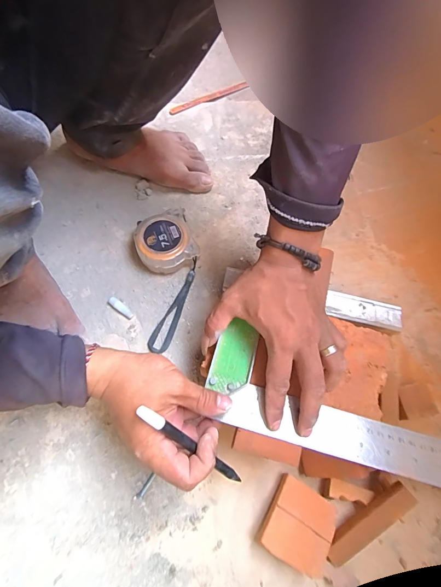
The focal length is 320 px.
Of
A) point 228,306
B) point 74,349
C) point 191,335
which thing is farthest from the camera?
point 191,335

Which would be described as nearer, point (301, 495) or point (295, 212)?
point (295, 212)

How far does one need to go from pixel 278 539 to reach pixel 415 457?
0.149 m

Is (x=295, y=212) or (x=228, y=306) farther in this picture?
(x=228, y=306)

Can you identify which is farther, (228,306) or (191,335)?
(191,335)

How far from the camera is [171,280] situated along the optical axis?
0.425 meters

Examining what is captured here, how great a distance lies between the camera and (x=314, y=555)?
295 mm

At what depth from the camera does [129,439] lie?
0.825 ft

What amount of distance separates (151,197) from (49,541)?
1.389 feet

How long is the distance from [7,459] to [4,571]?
9.7 centimetres

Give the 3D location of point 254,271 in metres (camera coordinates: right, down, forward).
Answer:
(0.032, -0.021, 0.304)

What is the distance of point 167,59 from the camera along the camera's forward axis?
325mm

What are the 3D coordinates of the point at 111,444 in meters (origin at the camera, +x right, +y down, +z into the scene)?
(-0.119, 0.165, 0.347)

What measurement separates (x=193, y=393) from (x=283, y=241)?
0.153 meters

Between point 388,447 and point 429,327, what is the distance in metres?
0.193

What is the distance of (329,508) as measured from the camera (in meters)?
0.316

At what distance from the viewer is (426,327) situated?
1.361 ft

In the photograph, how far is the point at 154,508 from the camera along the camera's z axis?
0.327m

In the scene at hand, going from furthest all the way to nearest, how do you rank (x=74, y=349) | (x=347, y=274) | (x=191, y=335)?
1. (x=347, y=274)
2. (x=191, y=335)
3. (x=74, y=349)

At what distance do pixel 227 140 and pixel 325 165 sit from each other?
0.320 metres

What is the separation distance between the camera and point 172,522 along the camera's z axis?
1.057 feet

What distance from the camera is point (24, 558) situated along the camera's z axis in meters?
0.305

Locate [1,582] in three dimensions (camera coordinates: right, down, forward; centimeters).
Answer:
(-20.6, 27.2, 29.9)
